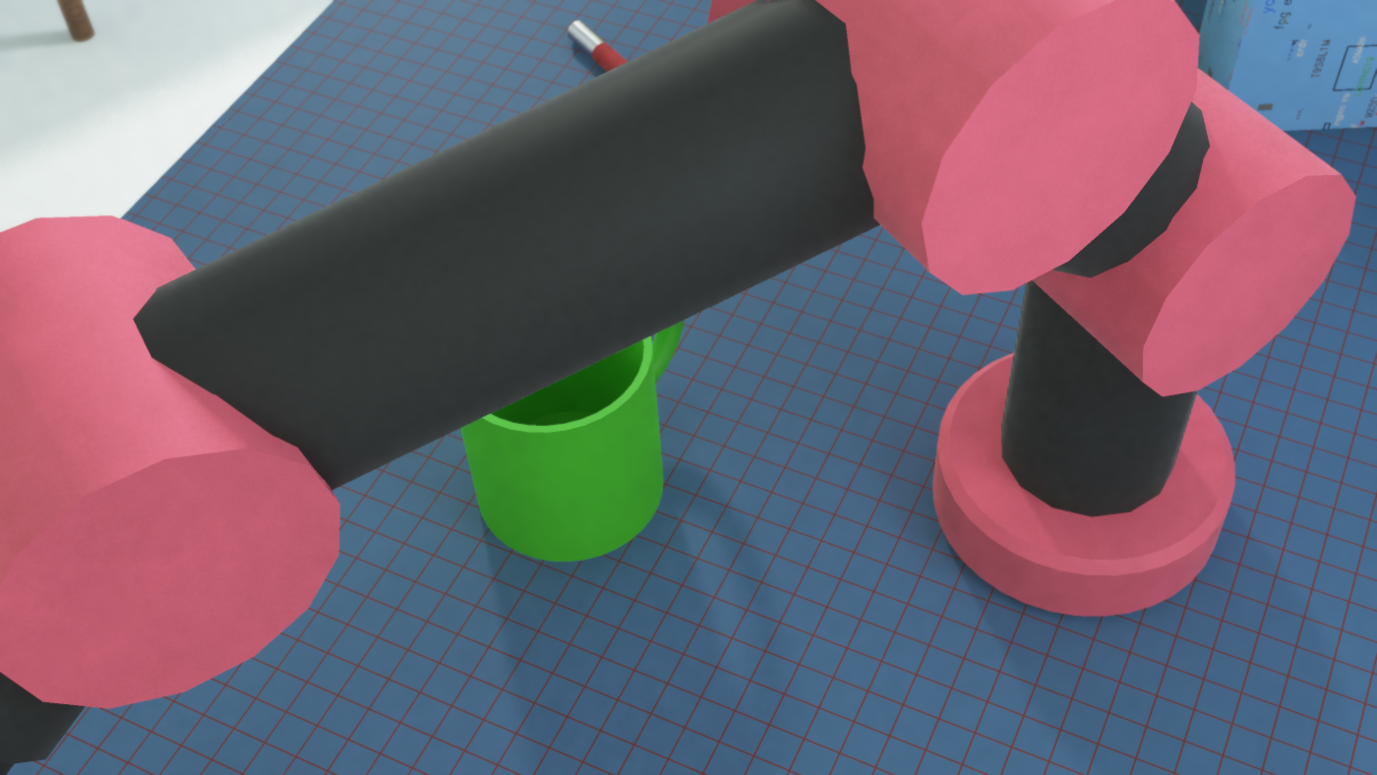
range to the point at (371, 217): 38.3 cm.
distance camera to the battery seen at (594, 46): 81.6 cm.
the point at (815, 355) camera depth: 69.1 cm.
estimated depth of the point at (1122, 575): 57.8 cm.
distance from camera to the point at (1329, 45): 73.1 cm.
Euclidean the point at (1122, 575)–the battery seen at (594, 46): 39.2 cm.
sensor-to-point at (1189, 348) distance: 49.3 cm.
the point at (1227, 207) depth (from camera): 45.7 cm.
